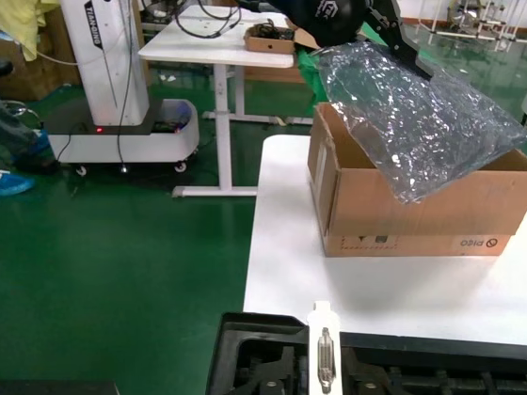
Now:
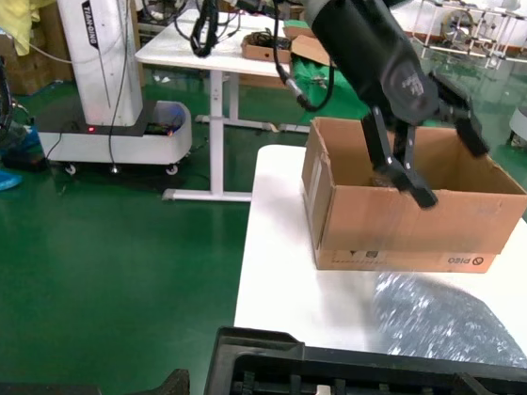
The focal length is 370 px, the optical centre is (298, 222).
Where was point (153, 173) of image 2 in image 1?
[162, 171]
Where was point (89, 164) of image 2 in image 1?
[99, 164]
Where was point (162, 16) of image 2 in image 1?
[165, 15]
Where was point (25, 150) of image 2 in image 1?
[36, 153]
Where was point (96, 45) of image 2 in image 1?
[100, 45]
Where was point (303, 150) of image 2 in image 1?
[308, 138]
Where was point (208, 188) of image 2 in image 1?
[217, 184]
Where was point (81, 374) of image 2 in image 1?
[98, 371]
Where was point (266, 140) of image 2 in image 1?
[273, 133]
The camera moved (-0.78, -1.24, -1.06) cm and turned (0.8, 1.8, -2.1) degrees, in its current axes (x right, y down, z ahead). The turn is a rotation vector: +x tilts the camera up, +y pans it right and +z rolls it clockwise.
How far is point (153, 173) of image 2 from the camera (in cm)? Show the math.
Same point in image 1: (162, 171)
Lens distortion: small
Without the rotation = (162, 171) rotated by (-0.8, -1.8, 2.1) degrees = (151, 170)
Shift in y = 170 - 173 = -3 px, too small to triangulate
Depth ≈ 205.7 cm
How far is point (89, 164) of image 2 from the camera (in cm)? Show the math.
Same point in image 1: (99, 164)
Lens distortion: small
Without the rotation = (99, 164) rotated by (-0.8, -1.8, 2.1) degrees = (86, 161)
Shift in x = 86 - 89 = -3 px, too small to triangulate
Depth ≈ 204.4 cm
